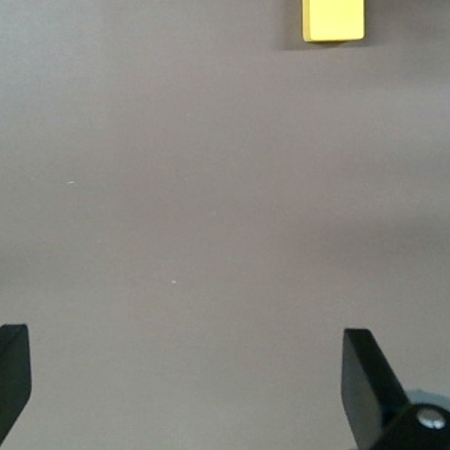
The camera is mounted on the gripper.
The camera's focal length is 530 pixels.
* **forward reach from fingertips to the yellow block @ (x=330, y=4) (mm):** 332
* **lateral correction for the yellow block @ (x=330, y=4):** right
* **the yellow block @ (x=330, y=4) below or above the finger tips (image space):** above
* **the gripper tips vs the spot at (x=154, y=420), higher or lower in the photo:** higher
